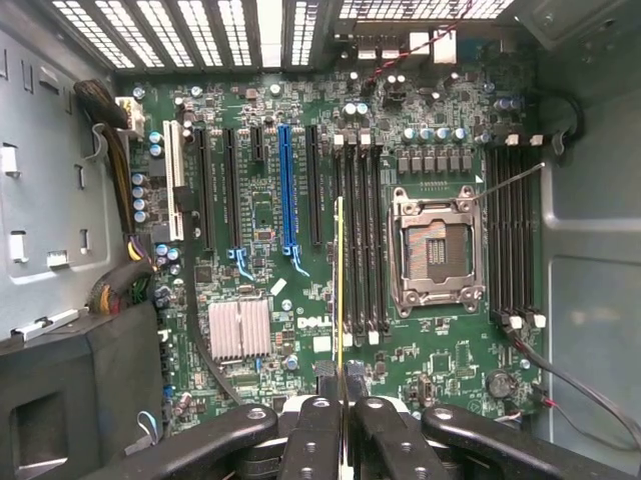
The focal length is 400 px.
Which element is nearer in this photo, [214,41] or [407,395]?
[214,41]

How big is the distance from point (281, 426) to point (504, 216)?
0.904 ft

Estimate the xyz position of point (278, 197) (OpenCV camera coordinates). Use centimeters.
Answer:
(-3.1, -3.6, 30.2)

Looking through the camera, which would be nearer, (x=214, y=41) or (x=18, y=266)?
(x=18, y=266)

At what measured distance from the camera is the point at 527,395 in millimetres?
328

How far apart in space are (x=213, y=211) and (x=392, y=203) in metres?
0.136

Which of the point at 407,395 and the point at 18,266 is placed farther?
the point at 407,395

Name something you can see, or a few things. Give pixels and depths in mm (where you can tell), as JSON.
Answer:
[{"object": "ram", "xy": [341, 290]}, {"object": "empty CPU socket", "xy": [431, 245], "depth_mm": 312}]

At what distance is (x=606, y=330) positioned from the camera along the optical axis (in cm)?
26.6

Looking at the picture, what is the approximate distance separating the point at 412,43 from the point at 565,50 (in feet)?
0.341

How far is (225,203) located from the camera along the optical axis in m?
0.298

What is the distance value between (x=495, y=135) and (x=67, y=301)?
317mm

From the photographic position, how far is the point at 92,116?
242 millimetres

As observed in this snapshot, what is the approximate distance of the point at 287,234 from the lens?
0.974 feet

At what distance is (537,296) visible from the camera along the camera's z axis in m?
0.325

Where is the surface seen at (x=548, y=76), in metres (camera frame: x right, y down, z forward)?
(0.180, -0.133, 0.306)

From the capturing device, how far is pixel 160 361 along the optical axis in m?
0.275

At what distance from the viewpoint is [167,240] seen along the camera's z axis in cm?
29.1
